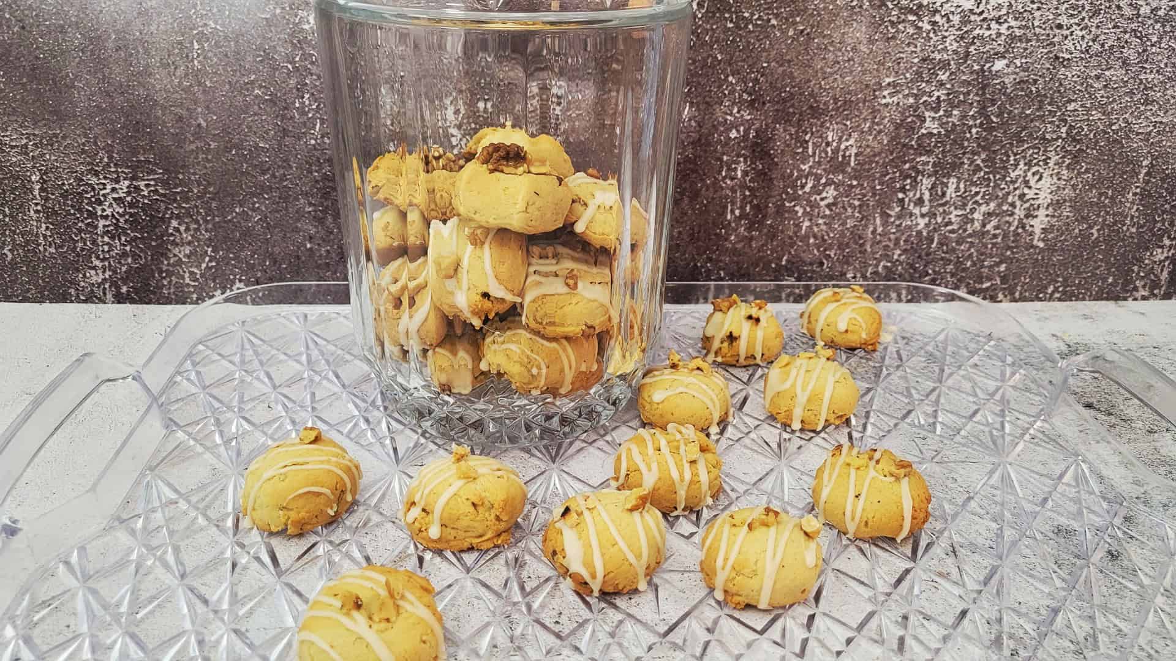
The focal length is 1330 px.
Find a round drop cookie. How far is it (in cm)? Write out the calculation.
Position in the image: (463, 502)
Endpoints: (403, 513), (526, 491)
Size in pixels = sqrt((526 - 403)^2 + (513 - 491)^2) = 125 px
Real size: about 4.4 cm
Depth = focal length * real size / size in pixels = 1330 * 4.4 / 125 = 46.8 cm
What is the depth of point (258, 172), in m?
0.652
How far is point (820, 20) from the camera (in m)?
0.626
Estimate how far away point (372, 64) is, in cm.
49.9
